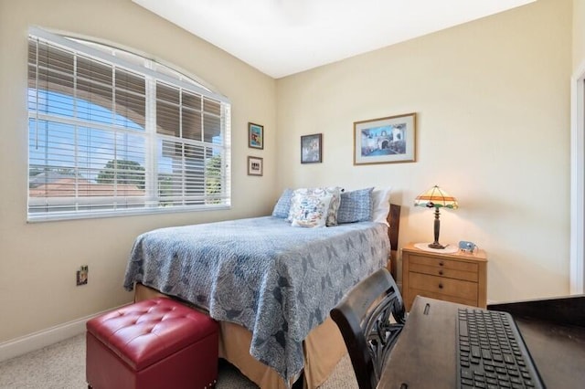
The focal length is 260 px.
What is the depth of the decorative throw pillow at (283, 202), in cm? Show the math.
Edges: (287, 188), (279, 218)
Real size ~ 36.8 cm
Apparent size = sqrt((287 - 279)**2 + (218 - 188)**2) = 31 px
Distance from the camera = focal length * real size / apparent size = 260 * 36.8 / 31 = 308.6 cm
